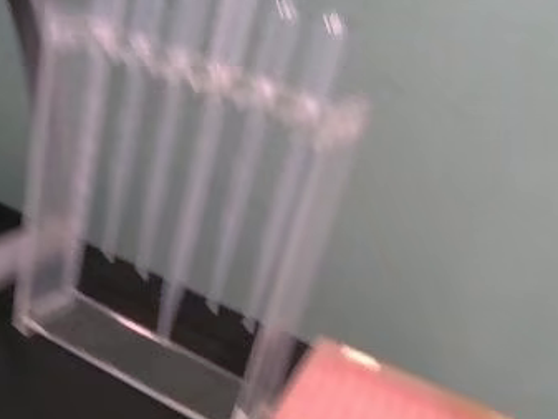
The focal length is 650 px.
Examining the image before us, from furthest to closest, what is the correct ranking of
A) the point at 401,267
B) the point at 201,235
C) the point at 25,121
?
1. the point at 25,121
2. the point at 201,235
3. the point at 401,267

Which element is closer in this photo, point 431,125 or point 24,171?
point 431,125

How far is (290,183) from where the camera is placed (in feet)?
1.019

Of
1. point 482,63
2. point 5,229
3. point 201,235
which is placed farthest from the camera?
point 201,235

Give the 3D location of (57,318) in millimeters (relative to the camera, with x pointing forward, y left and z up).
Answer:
(394, 137, -68)

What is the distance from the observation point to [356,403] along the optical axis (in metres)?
0.326

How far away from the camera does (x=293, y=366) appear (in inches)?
16.91

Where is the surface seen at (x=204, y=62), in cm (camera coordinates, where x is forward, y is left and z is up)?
(31.6, 3.6, 7.0)

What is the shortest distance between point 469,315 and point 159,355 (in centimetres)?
44.7

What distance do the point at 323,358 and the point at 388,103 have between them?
39.5cm

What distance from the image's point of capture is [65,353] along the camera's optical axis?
37.9 centimetres

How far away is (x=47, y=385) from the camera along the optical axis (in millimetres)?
353

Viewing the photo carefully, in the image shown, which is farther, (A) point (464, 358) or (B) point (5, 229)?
(A) point (464, 358)

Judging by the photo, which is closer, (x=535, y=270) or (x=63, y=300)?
(x=63, y=300)

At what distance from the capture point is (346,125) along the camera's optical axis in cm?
29.4

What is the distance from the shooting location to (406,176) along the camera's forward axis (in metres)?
0.707

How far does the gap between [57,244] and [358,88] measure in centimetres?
41.0

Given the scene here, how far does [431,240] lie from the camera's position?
0.718m

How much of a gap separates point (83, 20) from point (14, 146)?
606 millimetres

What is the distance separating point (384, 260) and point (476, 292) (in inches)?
4.12

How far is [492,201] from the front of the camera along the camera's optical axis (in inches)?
26.87

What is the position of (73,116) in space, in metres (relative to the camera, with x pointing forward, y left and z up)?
(0.342, 0.108, 0.048)

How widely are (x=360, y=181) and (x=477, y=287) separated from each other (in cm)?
17.3
